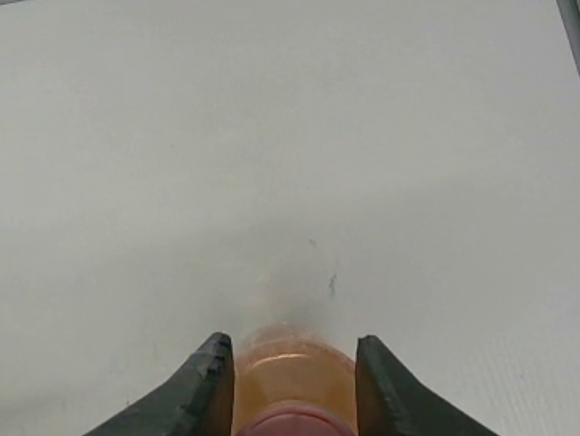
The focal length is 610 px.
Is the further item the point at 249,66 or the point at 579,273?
the point at 249,66

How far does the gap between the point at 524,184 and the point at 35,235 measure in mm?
270

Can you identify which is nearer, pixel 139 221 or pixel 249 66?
pixel 139 221

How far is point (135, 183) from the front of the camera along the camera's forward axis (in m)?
0.344

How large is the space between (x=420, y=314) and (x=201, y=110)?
16.7 centimetres

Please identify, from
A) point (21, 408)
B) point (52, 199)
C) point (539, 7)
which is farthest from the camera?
point (539, 7)

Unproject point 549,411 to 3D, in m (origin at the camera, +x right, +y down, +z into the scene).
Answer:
(0.135, 0.100, 0.305)

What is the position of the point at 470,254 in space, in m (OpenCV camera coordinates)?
(0.098, 0.020, 0.330)

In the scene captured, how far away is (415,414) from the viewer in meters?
0.092

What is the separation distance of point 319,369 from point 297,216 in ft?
0.672

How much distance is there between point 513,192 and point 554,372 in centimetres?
9.9

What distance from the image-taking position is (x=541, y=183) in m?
0.339

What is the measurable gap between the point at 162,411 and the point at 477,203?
0.275 m

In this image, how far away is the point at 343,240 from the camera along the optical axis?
0.333m

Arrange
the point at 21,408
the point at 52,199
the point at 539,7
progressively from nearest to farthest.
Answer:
the point at 21,408 < the point at 52,199 < the point at 539,7

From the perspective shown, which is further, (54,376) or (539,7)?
(539,7)

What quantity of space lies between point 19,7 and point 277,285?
0.229 meters

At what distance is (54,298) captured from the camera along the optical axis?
0.327 m

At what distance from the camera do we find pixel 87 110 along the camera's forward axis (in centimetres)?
35.7

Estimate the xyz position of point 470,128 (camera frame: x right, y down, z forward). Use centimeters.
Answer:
(10.2, -5.0, 35.0)

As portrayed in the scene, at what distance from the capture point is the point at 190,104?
35.7 centimetres

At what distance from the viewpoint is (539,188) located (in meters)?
0.338

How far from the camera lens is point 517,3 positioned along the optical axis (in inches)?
14.65
